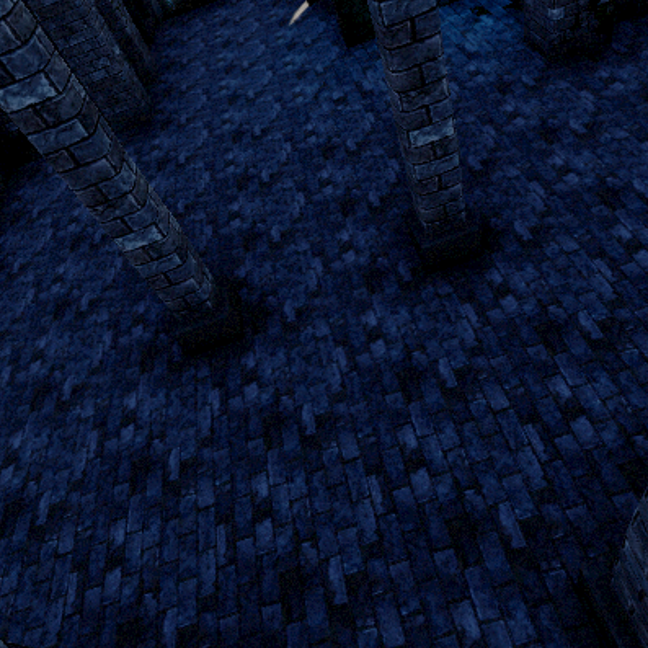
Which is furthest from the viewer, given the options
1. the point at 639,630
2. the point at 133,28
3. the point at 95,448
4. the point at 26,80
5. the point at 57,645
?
the point at 133,28

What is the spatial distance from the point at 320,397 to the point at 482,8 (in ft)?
28.8

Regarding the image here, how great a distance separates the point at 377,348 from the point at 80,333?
4.28 metres

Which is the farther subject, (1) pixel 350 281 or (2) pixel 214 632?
(1) pixel 350 281

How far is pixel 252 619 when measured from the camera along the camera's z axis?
15.3 feet

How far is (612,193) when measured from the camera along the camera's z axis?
239 inches

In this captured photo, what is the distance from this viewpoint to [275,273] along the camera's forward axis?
6.98 m

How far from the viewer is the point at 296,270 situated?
690cm

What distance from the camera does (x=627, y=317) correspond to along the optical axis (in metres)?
5.15

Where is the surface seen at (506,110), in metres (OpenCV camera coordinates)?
(2.80, -3.29, 7.58)

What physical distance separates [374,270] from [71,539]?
4.32 m

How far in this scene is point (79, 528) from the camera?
5660mm

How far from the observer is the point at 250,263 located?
724cm

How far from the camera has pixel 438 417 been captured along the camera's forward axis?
5.17m

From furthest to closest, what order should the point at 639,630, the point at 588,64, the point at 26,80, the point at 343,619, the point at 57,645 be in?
the point at 588,64 > the point at 57,645 > the point at 343,619 > the point at 26,80 > the point at 639,630

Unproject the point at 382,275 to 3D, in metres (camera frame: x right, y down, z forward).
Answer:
(0.73, -0.63, 6.40)

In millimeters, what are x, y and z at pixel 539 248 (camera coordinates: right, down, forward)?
(2504, -894, 5934)

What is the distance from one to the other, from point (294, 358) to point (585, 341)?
306cm

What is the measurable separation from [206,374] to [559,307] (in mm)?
4019

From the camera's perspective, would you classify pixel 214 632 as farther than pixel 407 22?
Yes

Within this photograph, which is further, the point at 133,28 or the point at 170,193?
the point at 133,28

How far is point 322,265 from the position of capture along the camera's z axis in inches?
268

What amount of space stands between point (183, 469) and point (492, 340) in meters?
3.47
